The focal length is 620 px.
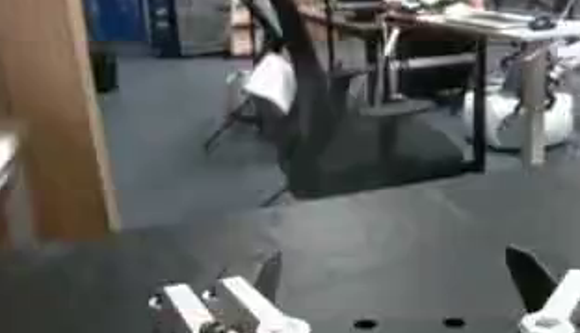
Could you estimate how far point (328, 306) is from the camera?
50.4cm

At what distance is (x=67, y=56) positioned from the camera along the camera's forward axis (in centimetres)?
107.6

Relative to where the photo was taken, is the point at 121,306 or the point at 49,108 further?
the point at 49,108

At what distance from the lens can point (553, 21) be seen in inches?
74.37

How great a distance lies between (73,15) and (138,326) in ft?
2.247

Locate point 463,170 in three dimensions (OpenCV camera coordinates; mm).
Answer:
(548, 11, 1885)

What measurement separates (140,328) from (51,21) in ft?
2.441

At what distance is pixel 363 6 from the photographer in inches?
112.42

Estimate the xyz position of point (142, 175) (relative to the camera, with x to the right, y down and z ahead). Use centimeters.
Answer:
(-79.1, 4.2, 349.1)

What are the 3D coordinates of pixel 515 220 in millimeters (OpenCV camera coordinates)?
(230, 55, 606)

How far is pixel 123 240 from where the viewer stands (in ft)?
2.141

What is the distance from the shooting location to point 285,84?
3875 millimetres

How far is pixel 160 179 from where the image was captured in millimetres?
3396

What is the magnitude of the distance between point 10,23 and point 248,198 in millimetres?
1873

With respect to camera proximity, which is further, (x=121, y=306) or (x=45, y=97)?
(x=45, y=97)

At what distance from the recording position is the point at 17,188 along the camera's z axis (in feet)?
4.000

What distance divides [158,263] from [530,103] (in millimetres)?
1706

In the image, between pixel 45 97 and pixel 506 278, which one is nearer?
pixel 506 278

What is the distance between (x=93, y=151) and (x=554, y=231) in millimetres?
814

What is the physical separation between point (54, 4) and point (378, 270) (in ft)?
2.537

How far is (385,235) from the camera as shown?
0.604 metres

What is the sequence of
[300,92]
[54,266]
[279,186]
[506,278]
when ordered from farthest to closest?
[279,186]
[300,92]
[54,266]
[506,278]

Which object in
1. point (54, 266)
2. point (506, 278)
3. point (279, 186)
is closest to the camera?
point (506, 278)
